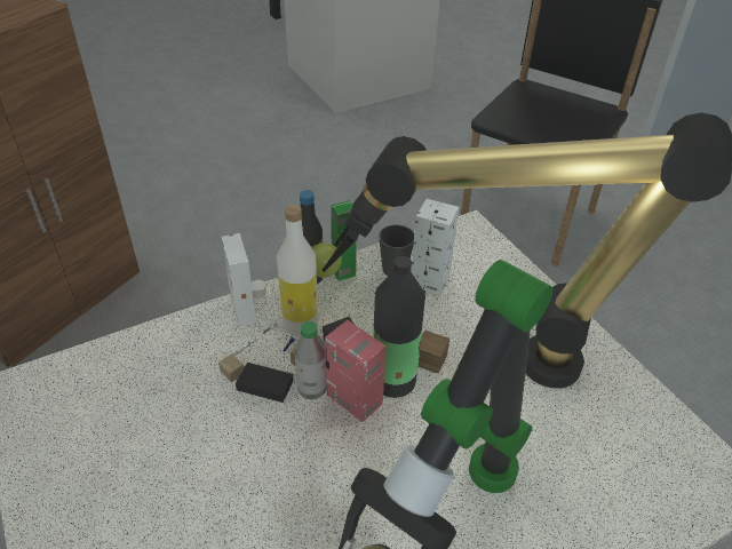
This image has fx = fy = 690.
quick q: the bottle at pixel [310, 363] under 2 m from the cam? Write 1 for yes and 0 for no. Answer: 1
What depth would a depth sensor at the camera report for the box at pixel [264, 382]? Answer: Roughly 1.32 m.
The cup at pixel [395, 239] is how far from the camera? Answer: Roughly 1.58 m.
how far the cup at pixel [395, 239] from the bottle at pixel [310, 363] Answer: Roughly 0.44 m.
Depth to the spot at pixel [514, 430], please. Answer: Roughly 1.08 m.
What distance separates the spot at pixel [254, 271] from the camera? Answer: Roughly 2.48 m.
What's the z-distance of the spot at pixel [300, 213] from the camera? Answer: Roughly 1.26 m.
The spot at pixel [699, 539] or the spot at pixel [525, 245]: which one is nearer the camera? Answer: The spot at pixel [699, 539].
